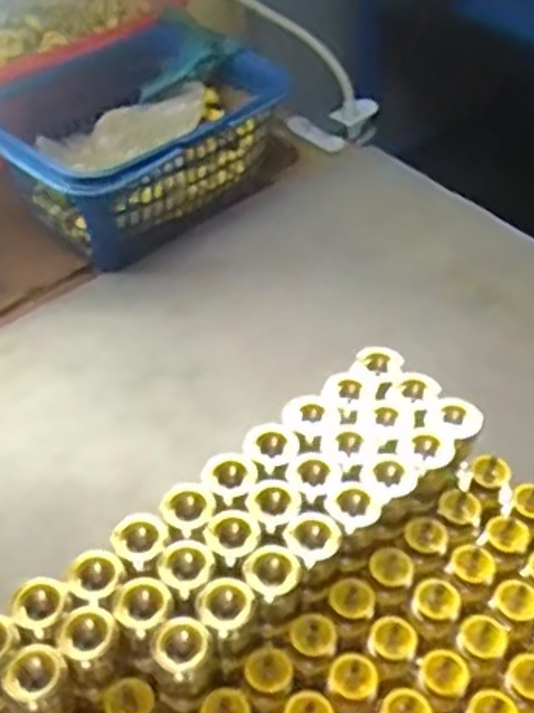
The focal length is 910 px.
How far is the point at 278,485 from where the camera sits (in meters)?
0.531

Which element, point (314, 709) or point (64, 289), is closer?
point (314, 709)

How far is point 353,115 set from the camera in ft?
3.151

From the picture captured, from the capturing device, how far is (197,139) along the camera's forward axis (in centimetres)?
72.7

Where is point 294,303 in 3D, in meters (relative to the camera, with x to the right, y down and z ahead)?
(0.022, -0.043, 0.743)

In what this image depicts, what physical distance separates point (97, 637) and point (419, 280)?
0.424m

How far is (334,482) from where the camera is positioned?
535 mm

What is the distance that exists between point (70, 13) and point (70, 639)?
68.5 cm

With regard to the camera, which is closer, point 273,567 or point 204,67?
point 273,567

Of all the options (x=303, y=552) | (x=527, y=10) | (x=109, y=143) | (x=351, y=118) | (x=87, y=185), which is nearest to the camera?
(x=303, y=552)

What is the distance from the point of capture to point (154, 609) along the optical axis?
1.551 ft

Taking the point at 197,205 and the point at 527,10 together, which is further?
the point at 527,10

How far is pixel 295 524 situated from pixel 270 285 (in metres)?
0.284

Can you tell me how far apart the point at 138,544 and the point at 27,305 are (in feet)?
1.024

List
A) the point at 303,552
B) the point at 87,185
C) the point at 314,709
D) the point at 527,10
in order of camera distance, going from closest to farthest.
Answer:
the point at 314,709, the point at 303,552, the point at 87,185, the point at 527,10

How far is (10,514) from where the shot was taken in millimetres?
595

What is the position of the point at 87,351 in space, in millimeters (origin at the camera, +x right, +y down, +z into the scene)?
(-136, -3, 685)

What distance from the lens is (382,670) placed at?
0.493 m

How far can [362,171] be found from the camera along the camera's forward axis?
87.1 centimetres

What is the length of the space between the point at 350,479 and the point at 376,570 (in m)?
0.055

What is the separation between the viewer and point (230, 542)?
1.667 ft

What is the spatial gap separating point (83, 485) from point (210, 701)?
195mm

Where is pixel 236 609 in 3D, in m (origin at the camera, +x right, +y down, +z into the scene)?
(-0.016, 0.134, 0.479)
